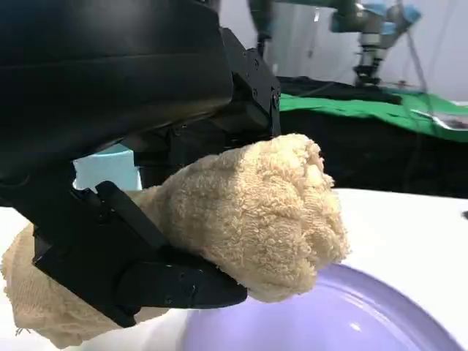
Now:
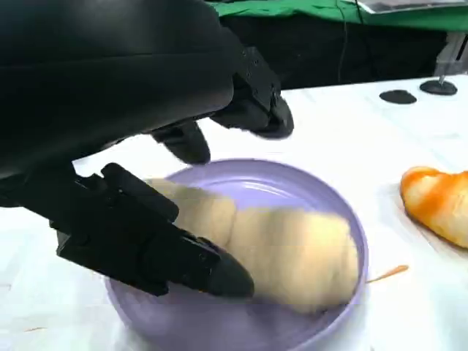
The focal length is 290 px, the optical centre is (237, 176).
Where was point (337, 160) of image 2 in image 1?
[425, 285]
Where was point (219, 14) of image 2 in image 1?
[295, 107]
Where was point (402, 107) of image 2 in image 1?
out of view
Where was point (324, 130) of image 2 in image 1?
[404, 244]
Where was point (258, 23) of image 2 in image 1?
[330, 121]
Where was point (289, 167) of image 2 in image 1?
[376, 285]
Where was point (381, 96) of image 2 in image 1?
[463, 214]
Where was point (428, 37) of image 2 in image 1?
out of view
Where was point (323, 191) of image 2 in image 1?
[422, 328]
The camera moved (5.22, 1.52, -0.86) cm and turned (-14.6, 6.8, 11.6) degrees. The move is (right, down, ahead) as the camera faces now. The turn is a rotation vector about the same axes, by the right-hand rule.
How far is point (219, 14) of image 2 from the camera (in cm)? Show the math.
Same point in image 1: (295, 107)
Lens distortion: small
Without the rotation = (295, 107) rotated by (14.6, -6.8, -11.6) degrees = (240, 16)
Parallax in x = 240 − 219 = 21 px
Pixels from centre = 240 − 237 = 3 px
Depth = (focal length × move right − pixels from centre × move ahead) ÷ parallax = (290 × 5.22 − 3 × (-0.86)) ÷ 21 = (1513.8 − (-2.58)) ÷ 21 = 1516.38 ÷ 21 = 72.2 cm
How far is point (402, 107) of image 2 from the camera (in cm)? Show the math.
Same point in image 1: out of view, so can't triangulate
Depth by eye ≈ 45.4 cm
